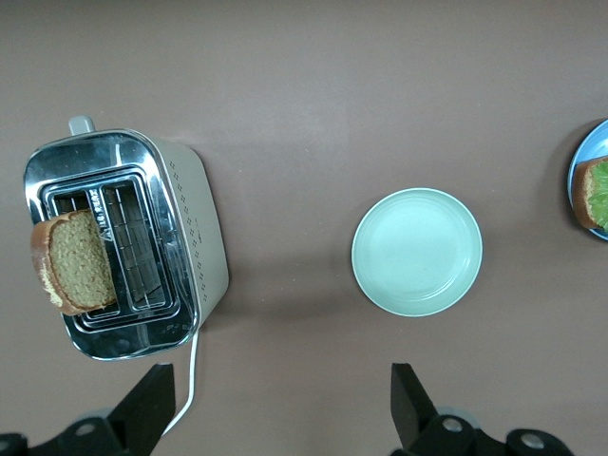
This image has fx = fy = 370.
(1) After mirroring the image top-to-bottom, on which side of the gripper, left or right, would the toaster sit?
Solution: Left.
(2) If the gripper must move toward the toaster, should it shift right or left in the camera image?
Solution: Left.
